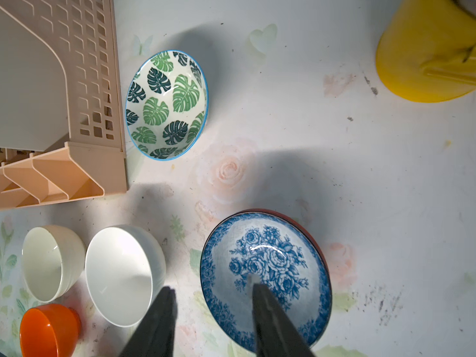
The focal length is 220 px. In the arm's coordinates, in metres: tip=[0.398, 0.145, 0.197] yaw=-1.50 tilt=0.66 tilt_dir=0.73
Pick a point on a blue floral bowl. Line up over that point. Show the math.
Blue floral bowl: at (257, 242)
Where the gripper would land: (269, 227)
Offset right in the image ≈ -0.014 m
Offset up in the image ≈ -0.019 m
Image right, in the arm's axes = (cos(yaw), sin(yaw)) = (cos(-1.50), sin(-1.50)) = (0.071, -0.997)
Image up, in the arm's axes = (-sin(yaw), cos(yaw)) = (0.997, 0.071)
Move = offset right × image right + offset up × image up = -0.014 × (0.071, -0.997) + (-0.019) × (0.997, 0.071) = (-0.020, 0.013) m
Target = tip + move = (0.398, 0.145) + (-0.020, 0.013) = (0.378, 0.158) m
Length of the move = √((-0.020)² + 0.013²) = 0.024 m
Lined up to begin with (within 0.02 m)? 0.024 ≥ 0.02, so no
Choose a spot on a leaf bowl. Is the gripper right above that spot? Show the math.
Leaf bowl: at (167, 103)
Where the gripper would land: (269, 227)
Offset right in the image ≈ -0.149 m
Offset up in the image ≈ 0.149 m
Image right, in the arm's axes = (cos(yaw), sin(yaw)) = (cos(-1.50), sin(-1.50)) = (0.071, -0.997)
Image up, in the arm's axes = (-sin(yaw), cos(yaw)) = (0.997, 0.071)
Move = offset right × image right + offset up × image up = -0.149 × (0.071, -0.997) + 0.149 × (0.997, 0.071) = (0.138, 0.159) m
Target = tip + move = (0.398, 0.145) + (0.138, 0.159) = (0.536, 0.304) m
Length of the move = √(0.138² + 0.159²) = 0.211 m
Lined up (within 0.02 m)? 0.211 ≥ 0.02, so no
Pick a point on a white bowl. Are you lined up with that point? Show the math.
White bowl: at (126, 264)
Where the gripper would land: (269, 227)
Offset right in the image ≈ -0.217 m
Offset up in the image ≈ -0.075 m
Image right, in the arm's axes = (cos(yaw), sin(yaw)) = (cos(-1.50), sin(-1.50)) = (0.071, -0.997)
Image up, in the arm's axes = (-sin(yaw), cos(yaw)) = (0.997, 0.071)
Move = offset right × image right + offset up × image up = -0.217 × (0.071, -0.997) + (-0.075) × (0.997, 0.071) = (-0.090, 0.211) m
Target = tip + move = (0.398, 0.145) + (-0.090, 0.211) = (0.308, 0.356) m
Length of the move = √((-0.090)² + 0.211²) = 0.229 m
Lined up (within 0.02 m)? 0.229 ≥ 0.02, so no
